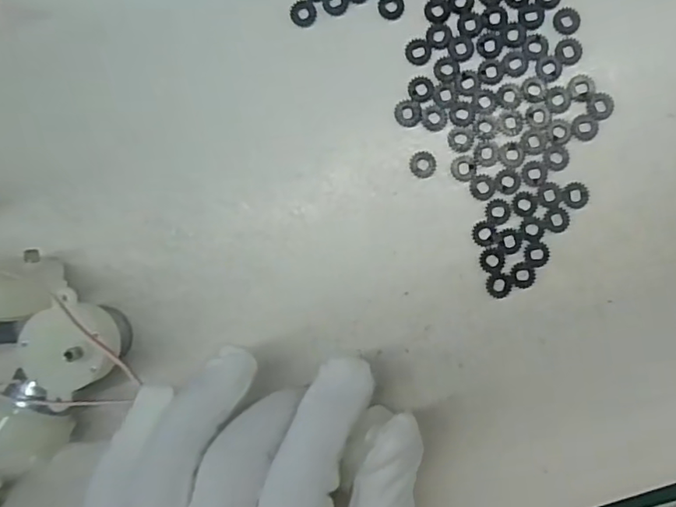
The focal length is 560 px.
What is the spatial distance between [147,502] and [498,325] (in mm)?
136

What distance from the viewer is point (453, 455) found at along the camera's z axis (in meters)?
0.23

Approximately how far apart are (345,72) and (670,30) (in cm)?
13.2

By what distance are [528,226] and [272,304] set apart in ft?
0.36

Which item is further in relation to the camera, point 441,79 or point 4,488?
point 4,488

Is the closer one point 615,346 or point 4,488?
point 615,346

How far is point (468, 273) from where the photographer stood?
8.79 inches

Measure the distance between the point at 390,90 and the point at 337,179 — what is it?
0.04 meters

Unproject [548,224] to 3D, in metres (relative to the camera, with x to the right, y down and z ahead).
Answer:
(0.084, -0.011, 0.213)

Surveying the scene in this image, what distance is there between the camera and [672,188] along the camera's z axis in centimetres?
20.1

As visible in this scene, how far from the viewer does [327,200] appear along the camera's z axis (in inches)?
9.41

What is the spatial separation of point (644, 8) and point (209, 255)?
204 millimetres

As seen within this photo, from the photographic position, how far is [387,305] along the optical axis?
0.771ft

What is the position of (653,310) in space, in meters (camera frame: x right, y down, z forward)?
(0.125, 0.023, 0.204)

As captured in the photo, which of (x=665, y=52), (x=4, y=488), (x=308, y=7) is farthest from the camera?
(x=4, y=488)

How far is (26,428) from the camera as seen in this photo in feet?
0.82

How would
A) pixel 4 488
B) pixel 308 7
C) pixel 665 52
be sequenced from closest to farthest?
pixel 665 52
pixel 308 7
pixel 4 488

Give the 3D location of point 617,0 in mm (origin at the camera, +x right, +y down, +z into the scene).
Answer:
(110, -101, 201)

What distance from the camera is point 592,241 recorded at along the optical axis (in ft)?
0.69

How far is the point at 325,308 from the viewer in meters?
0.24

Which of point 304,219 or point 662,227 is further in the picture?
point 304,219

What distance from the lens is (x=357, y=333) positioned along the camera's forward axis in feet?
0.78

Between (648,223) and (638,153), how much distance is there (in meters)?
0.03
